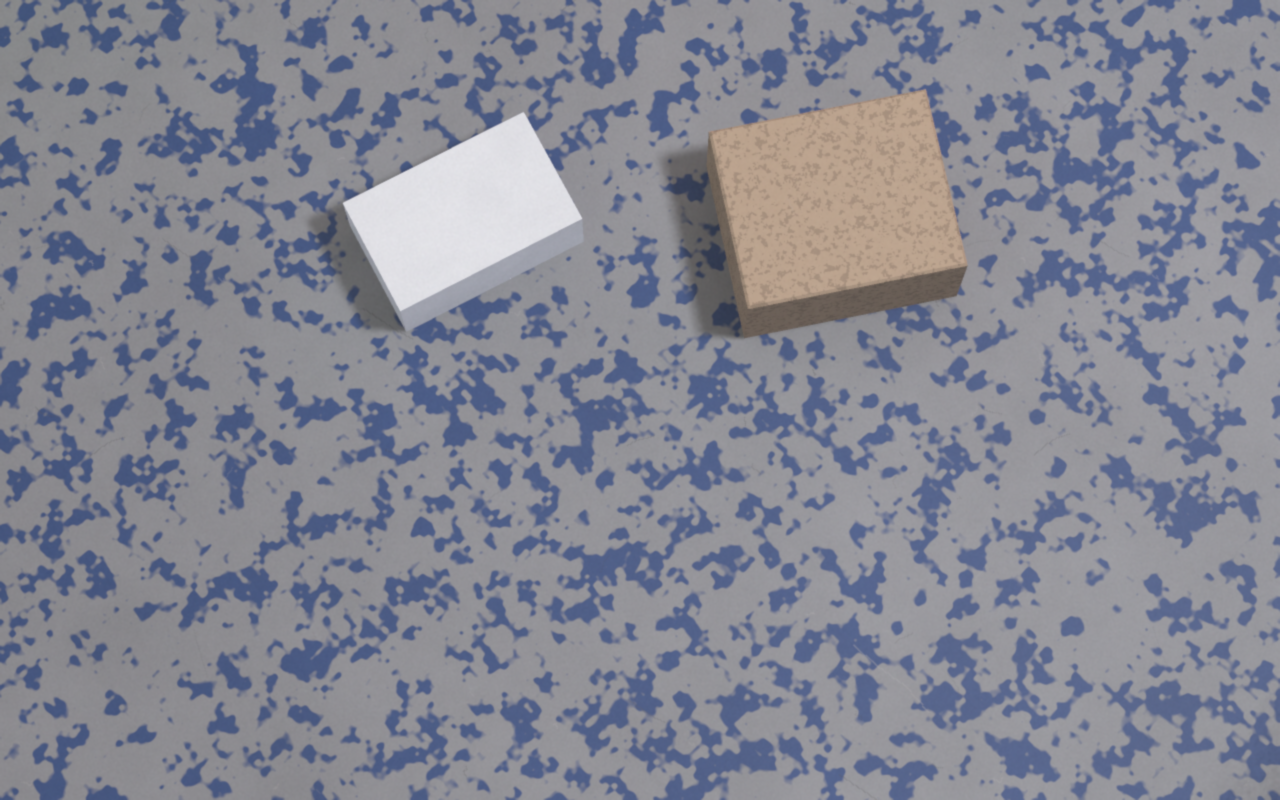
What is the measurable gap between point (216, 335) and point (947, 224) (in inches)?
8.76

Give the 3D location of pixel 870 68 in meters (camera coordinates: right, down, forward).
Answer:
(0.071, -0.102, 0.959)

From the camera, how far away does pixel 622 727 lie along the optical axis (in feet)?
2.991

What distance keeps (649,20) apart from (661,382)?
116mm

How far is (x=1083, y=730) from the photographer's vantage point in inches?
35.87

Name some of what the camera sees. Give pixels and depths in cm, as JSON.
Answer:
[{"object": "block", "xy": [465, 221], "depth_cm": 92.3}]

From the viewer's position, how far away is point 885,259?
90.8 centimetres

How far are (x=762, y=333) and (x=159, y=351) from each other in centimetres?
18.2

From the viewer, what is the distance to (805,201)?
0.912m

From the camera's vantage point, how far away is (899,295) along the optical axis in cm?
92.6

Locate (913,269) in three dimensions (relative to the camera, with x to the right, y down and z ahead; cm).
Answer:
(8.0, -3.8, 90.8)

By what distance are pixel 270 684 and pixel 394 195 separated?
14.9cm

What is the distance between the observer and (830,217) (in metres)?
0.911

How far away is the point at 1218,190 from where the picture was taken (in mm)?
950

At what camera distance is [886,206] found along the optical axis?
91.2cm
